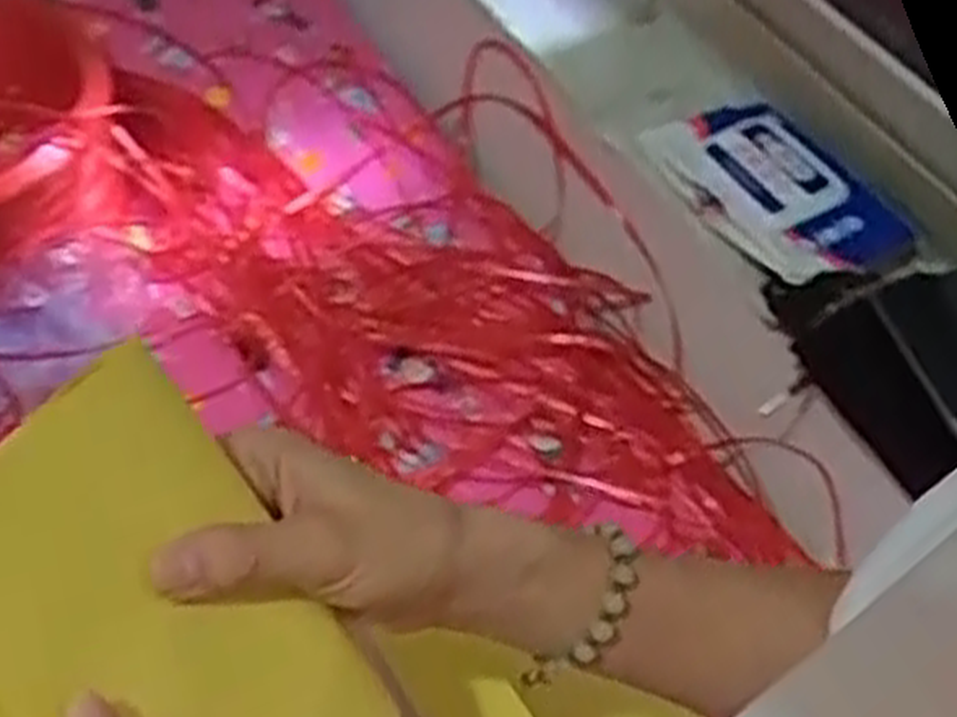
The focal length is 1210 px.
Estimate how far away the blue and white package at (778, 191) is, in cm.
75.9
